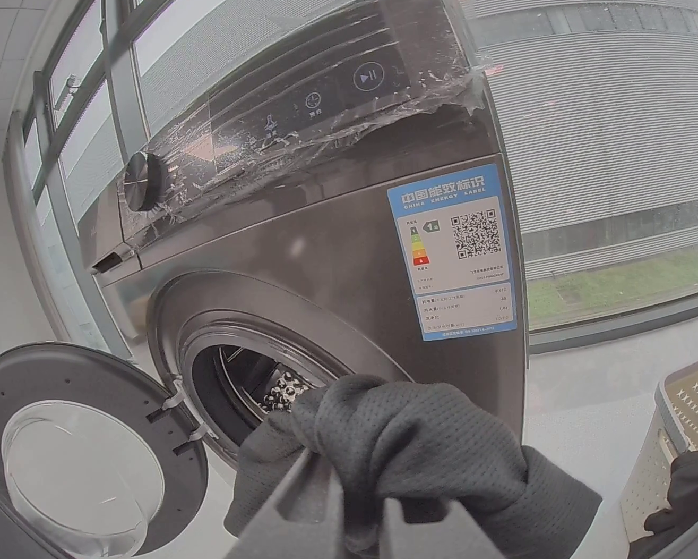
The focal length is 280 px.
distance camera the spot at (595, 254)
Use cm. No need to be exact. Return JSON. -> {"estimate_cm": 74}
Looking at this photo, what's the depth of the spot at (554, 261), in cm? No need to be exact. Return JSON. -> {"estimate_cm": 80}
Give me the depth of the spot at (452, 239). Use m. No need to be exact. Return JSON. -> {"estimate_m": 0.16}
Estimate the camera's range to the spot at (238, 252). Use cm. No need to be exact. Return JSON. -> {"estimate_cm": 22}
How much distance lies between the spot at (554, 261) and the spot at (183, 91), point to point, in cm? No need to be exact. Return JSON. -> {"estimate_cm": 169}
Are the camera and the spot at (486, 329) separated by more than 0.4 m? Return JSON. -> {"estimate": false}
